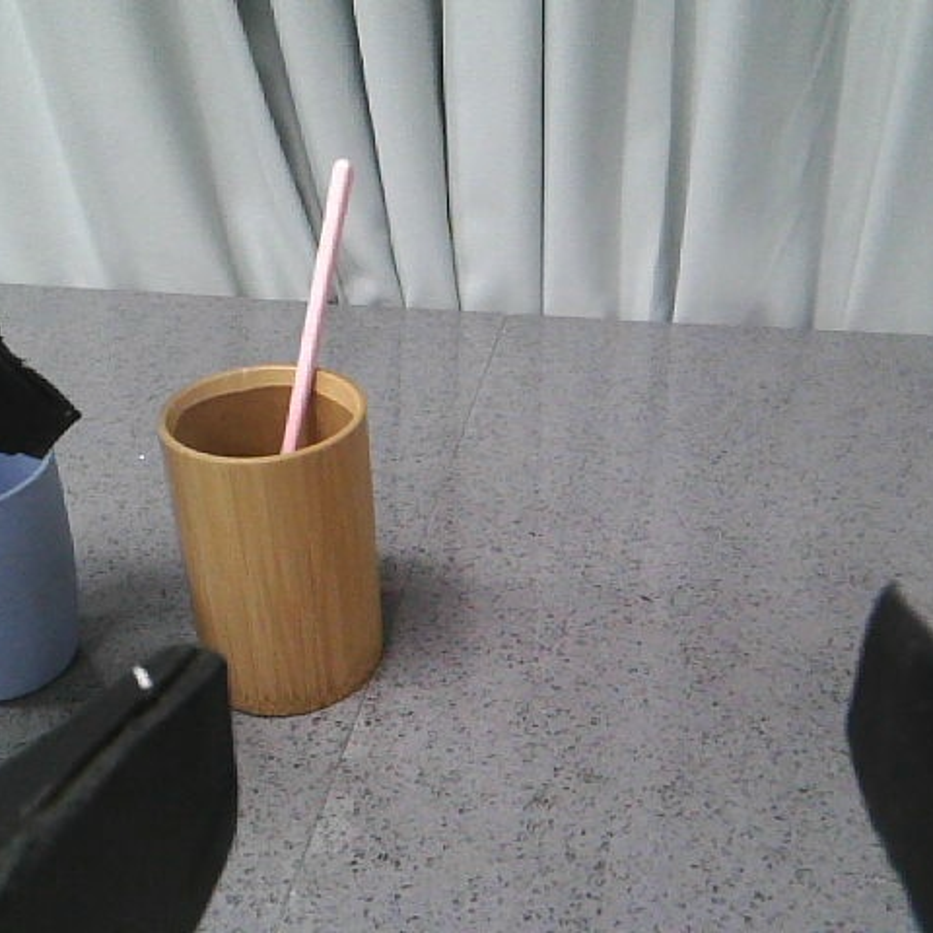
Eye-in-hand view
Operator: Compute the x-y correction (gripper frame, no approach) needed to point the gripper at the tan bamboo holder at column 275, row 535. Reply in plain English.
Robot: The sideways and vertical offset from the gripper's axis to the tan bamboo holder at column 275, row 535 is 0.097 m left and 0.091 m down.
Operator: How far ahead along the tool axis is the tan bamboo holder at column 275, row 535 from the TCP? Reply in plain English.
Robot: In the gripper's forward direction, the gap from the tips to the tan bamboo holder at column 275, row 535 measures 0.233 m.
